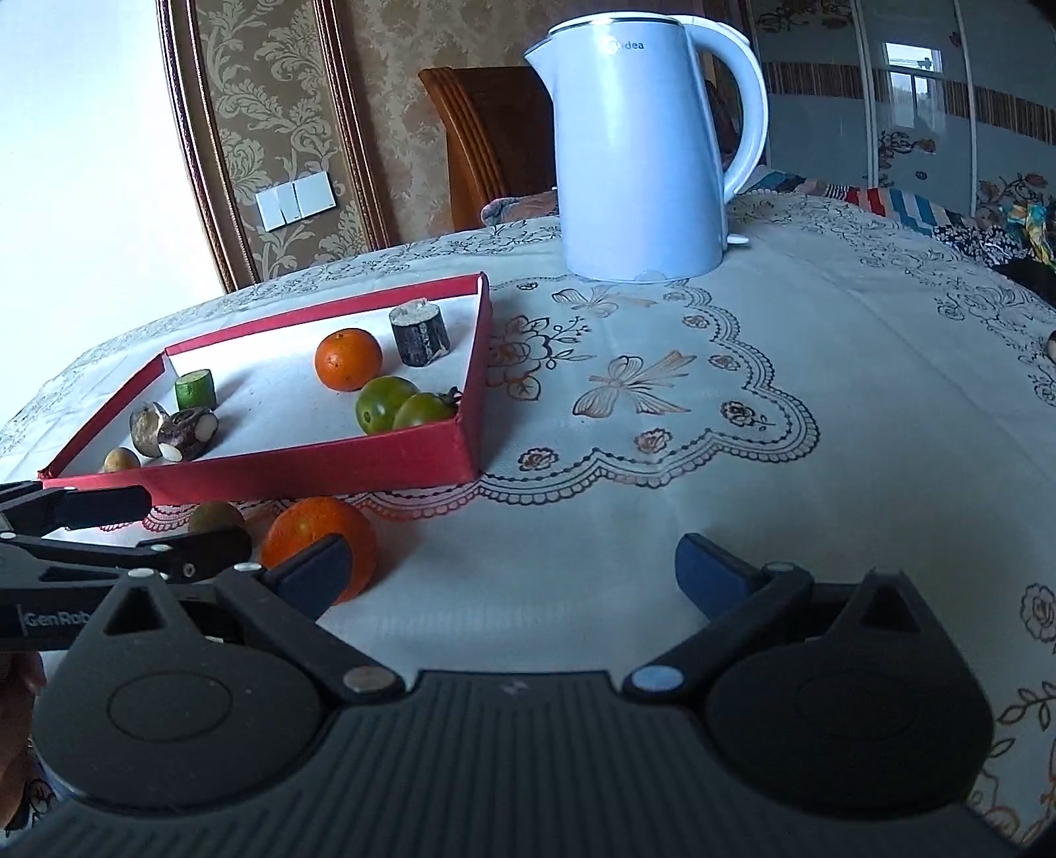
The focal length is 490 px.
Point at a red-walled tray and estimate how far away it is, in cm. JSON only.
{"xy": [295, 415], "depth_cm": 28.8}
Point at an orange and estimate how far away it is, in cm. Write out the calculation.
Position in the image: (350, 356)
Endpoints: (320, 380), (375, 338)
Size in the image = sqrt((375 - 320)^2 + (380 - 338)^2) = 69 px
Actual size: about 4.3 cm
Distance from the camera = focal length * actual size / size in the image = 490 * 4.3 / 69 = 30.5 cm
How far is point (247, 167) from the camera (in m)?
0.829
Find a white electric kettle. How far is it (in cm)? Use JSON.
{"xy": [643, 189], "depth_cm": 35.4}
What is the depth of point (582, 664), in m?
0.134
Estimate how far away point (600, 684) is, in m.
0.055
